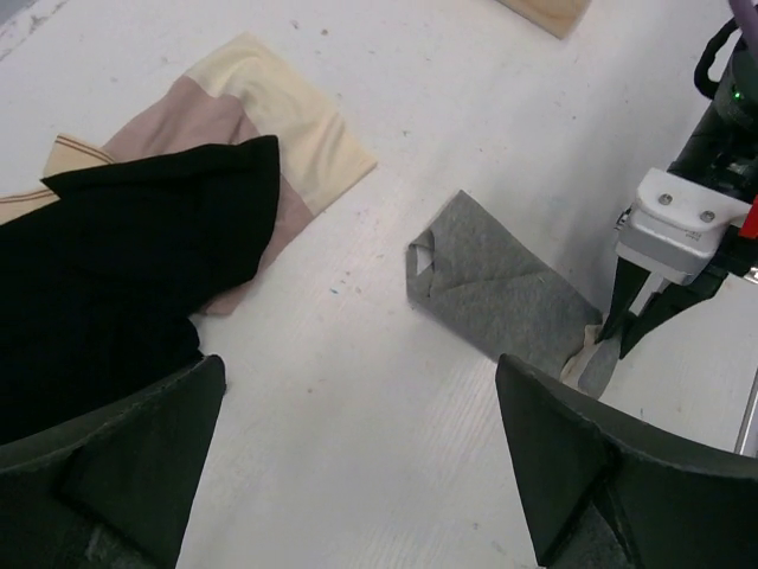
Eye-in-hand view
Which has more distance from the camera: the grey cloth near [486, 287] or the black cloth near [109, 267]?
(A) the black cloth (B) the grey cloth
B
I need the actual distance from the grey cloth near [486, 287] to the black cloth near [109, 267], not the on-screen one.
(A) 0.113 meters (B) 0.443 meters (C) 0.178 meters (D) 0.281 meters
D
